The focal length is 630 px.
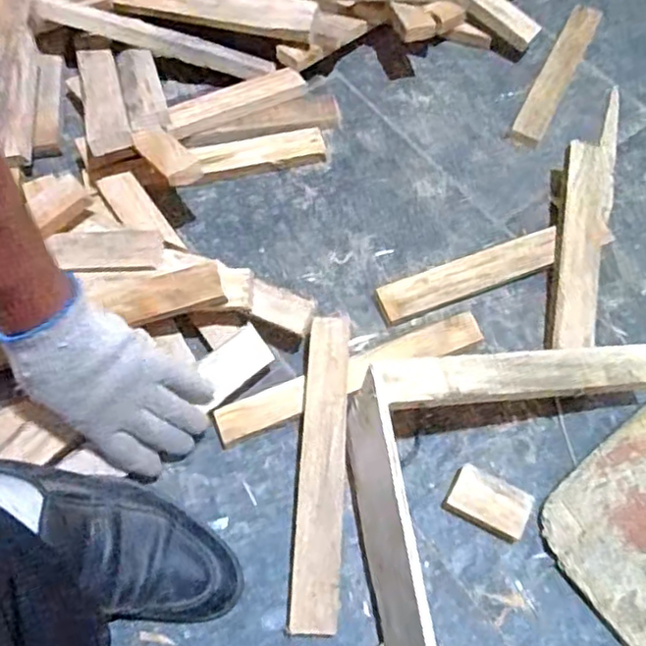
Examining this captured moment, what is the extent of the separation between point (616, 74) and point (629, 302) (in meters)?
0.36

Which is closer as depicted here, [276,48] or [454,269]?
[454,269]

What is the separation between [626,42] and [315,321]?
2.145 feet

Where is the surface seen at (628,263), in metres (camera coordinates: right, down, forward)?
(0.348, -0.068, 0.716)

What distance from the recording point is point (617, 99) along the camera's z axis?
83.7cm

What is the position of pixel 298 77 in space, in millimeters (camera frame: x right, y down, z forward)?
(-30, -303, 782)

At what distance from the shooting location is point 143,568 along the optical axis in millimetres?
499

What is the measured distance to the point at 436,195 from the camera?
74.4 centimetres

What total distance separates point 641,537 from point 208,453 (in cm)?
39.5

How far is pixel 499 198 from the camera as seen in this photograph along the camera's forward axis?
0.75 metres

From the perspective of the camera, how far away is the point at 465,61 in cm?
85.1

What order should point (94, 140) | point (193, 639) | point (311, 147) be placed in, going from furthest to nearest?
point (311, 147)
point (94, 140)
point (193, 639)

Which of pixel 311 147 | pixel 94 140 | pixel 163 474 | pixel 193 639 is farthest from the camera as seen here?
pixel 311 147

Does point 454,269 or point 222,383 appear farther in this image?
point 454,269

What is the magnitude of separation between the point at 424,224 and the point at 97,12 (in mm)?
468

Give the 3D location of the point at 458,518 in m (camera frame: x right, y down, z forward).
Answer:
(0.123, 0.178, 0.569)

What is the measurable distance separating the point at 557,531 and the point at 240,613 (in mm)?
284

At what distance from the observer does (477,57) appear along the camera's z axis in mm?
856

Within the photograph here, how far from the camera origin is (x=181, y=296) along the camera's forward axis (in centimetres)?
58.0

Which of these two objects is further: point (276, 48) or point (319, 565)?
point (276, 48)

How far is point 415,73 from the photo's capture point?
838 mm

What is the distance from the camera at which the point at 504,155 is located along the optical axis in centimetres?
78.1

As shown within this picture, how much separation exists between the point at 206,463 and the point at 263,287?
0.18 m
